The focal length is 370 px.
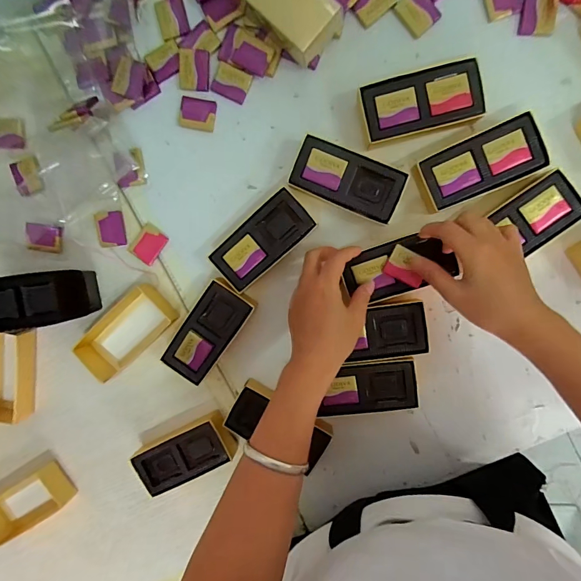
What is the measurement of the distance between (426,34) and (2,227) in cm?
52.0

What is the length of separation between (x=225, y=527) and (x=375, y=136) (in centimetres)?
37.1

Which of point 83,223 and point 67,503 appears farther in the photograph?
point 67,503

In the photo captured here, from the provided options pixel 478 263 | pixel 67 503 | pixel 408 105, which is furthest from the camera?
pixel 67 503

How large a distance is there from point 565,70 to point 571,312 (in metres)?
0.247

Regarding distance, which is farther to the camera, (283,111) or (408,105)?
(283,111)

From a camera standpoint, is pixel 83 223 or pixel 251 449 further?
pixel 83 223

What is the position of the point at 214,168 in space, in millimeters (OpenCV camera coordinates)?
(-87, -139, 419)

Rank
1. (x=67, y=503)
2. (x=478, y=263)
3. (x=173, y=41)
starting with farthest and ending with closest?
(x=67, y=503), (x=173, y=41), (x=478, y=263)

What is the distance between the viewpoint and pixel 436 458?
17.00 inches

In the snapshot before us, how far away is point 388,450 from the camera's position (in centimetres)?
44.1

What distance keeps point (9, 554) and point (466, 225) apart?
723mm

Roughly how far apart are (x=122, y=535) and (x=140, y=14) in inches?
25.04

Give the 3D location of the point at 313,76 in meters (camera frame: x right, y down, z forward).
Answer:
(0.025, -0.230, 0.394)

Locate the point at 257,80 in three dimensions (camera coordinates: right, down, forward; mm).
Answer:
(-36, -227, 397)

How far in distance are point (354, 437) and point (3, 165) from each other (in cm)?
52.8

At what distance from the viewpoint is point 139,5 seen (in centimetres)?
39.6

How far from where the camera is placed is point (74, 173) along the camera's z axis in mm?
425

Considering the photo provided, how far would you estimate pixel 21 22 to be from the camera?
1.347ft

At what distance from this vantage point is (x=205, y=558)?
0.873ft

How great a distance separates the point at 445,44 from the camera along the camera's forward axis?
37.7 cm

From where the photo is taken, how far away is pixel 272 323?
17.18 inches

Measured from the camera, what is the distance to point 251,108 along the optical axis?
1.326 ft
